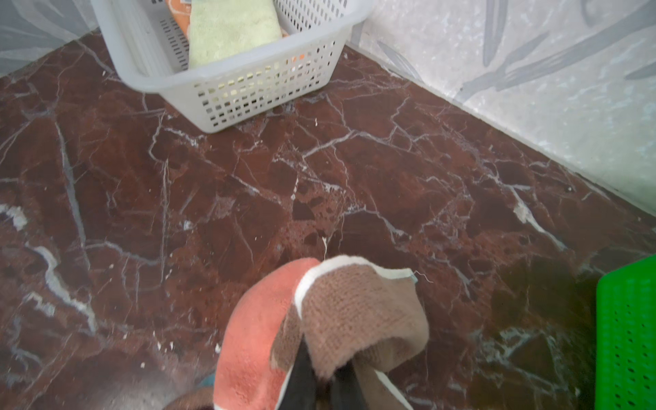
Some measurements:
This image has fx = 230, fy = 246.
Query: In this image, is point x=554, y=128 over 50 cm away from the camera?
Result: no
